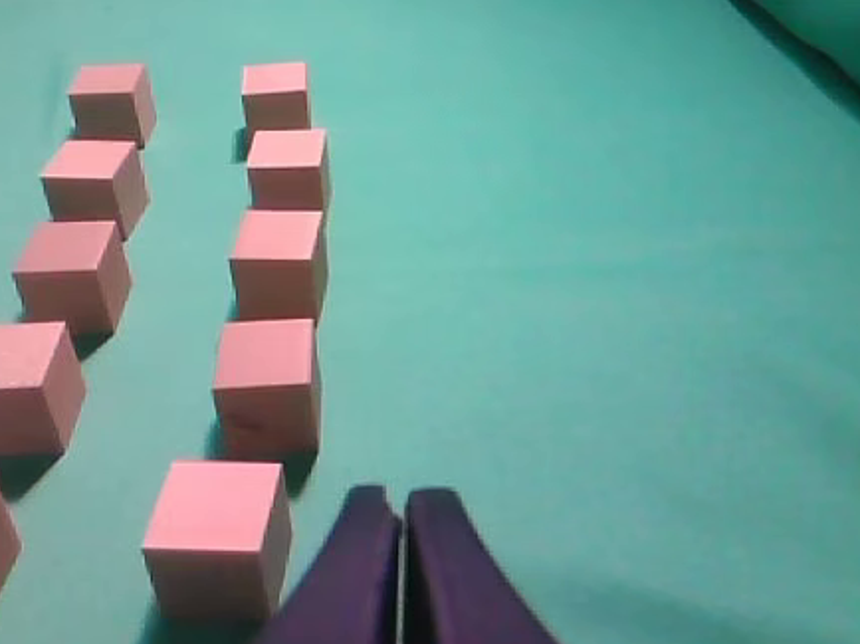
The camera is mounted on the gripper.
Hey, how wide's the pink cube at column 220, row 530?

39 mm.

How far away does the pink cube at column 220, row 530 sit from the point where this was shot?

240 mm.

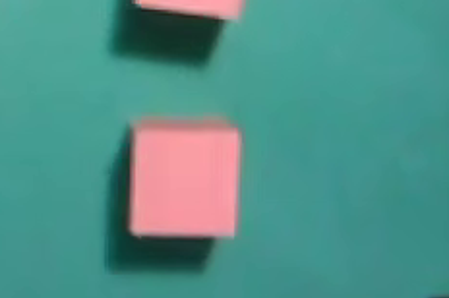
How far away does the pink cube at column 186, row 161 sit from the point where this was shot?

260 mm.

